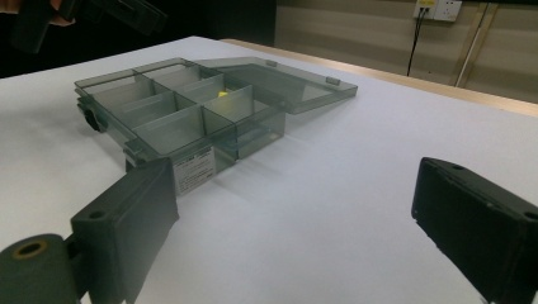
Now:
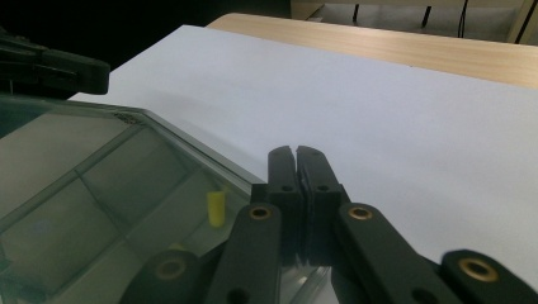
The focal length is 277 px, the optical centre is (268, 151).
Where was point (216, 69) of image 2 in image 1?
[219, 59]
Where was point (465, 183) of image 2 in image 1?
[365, 114]
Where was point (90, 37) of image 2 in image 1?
[108, 34]
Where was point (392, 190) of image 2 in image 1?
[326, 113]
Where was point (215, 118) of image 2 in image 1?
hidden
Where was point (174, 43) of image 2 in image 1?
[186, 44]
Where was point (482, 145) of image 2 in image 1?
[379, 102]
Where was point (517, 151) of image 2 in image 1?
[395, 106]
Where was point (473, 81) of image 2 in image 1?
[382, 81]
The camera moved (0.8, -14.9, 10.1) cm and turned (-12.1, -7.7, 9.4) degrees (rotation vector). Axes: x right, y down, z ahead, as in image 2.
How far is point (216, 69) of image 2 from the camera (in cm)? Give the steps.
Match in image 1: (219, 59)
Lens distortion: small
Corrected for the turn = (219, 59) rotated by (12.1, 7.7, -9.4) degrees = (233, -2)
Shift in y = -2 − 69 = -71 px
Pixels from centre = -2 − 151 = -153 px
Depth = (focal length × move down − pixels from centre × move ahead) / shift = (277 × (-14.9) − (-153) × 10.1) / (-71) = (-4127.3 − (-1545.3)) / (-71) = -2582 / (-71) = 36.4 cm
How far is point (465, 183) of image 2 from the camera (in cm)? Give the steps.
Match in image 1: (365, 114)
Lens distortion: small
Corrected for the turn = (365, 114) rotated by (12.1, 7.7, -9.4) degrees = (403, 27)
Shift in y = 27 − 183 = -156 px
Pixels from centre = 27 − 151 = -124 px
Depth = (focal length × move down − pixels from centre × move ahead) / shift = (277 × (-14.9) − (-124) × 10.1) / (-156) = (-4127.3 − (-1252.4)) / (-156) = -2874.9 / (-156) = 18.4 cm
